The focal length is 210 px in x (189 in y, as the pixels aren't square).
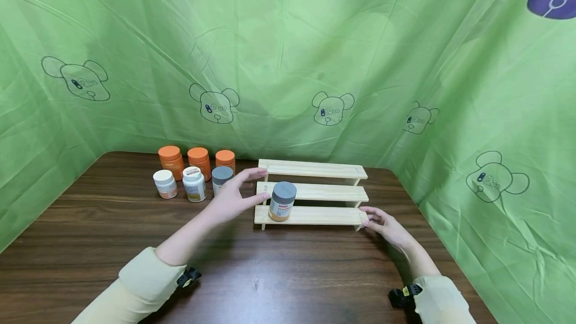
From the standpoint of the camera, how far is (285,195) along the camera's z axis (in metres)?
0.45

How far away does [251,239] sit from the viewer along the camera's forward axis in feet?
1.65

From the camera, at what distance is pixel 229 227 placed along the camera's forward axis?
50.5 centimetres

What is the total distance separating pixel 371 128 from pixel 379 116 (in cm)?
4.8

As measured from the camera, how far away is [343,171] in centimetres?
58.0

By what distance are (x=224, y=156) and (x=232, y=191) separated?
0.747 ft

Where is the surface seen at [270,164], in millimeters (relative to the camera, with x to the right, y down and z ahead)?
(-50, 10, 553)

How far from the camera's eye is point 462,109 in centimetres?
51.9

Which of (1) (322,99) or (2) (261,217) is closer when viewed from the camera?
(2) (261,217)

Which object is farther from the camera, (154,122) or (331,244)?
(154,122)

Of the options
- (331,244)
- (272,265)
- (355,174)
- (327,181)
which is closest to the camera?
(272,265)

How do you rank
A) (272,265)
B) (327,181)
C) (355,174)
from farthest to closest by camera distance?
(327,181), (355,174), (272,265)

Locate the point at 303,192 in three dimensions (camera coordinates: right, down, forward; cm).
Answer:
(3.6, 8.7, 53.9)

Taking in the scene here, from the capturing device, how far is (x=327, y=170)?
1.897 ft

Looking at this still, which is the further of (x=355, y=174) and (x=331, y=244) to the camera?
(x=355, y=174)

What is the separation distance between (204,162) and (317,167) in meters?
0.31

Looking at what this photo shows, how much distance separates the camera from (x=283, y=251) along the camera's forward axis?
493mm

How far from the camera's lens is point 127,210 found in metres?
0.51

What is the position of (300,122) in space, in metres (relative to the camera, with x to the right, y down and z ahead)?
(0.032, -0.126, 0.612)

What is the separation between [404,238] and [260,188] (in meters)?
0.36

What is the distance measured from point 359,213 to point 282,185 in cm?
24.8

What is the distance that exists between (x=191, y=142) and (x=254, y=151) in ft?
0.62

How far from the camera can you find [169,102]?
542 mm
